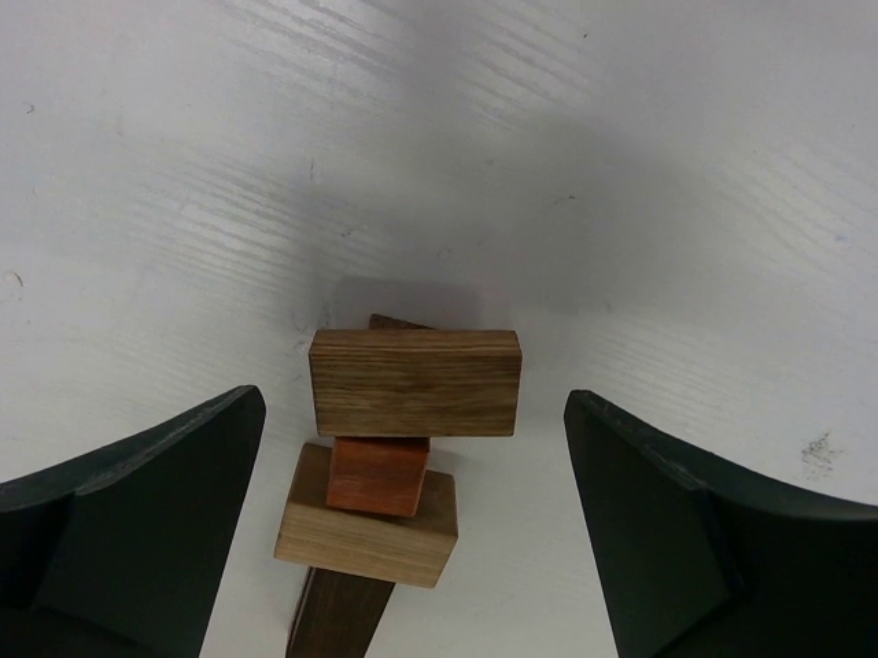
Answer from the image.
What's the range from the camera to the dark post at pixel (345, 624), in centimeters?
Approx. 20.4 cm.
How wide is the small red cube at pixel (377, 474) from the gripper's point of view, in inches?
Approx. 1.1 in.
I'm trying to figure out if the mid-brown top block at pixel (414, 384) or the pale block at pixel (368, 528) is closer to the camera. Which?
The mid-brown top block.
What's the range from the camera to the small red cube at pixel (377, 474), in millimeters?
Approx. 167 mm.
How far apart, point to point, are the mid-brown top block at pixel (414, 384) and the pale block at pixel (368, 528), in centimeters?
Approx. 6.0 cm.
